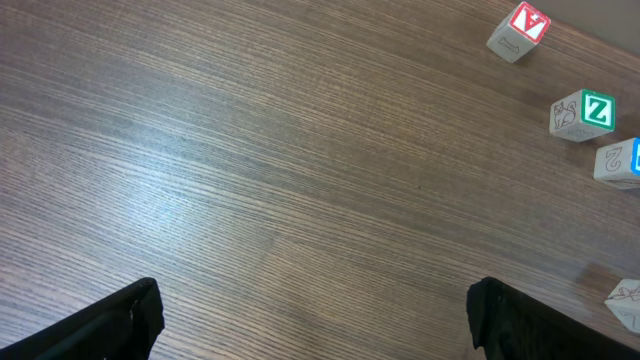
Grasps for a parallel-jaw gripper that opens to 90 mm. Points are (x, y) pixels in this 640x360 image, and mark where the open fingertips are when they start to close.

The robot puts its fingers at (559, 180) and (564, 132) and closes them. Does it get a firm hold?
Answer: No

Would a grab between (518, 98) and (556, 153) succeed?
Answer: No

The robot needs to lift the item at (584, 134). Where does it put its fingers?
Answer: [[544, 100], [585, 152]]

